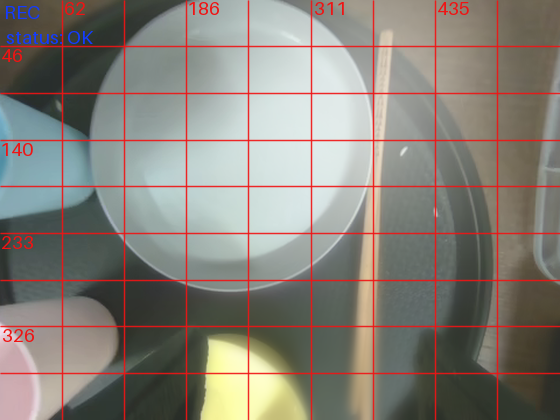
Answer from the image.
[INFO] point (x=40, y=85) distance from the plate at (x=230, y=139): 14.6 cm
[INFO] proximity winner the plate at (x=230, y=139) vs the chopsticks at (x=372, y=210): The chopsticks
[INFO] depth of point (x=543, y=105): 22.7 cm
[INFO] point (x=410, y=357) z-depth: 23.9 cm
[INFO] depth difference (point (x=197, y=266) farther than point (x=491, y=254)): 4.7 cm
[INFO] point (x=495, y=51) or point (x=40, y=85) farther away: Point (x=40, y=85)
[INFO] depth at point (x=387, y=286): 24.2 cm
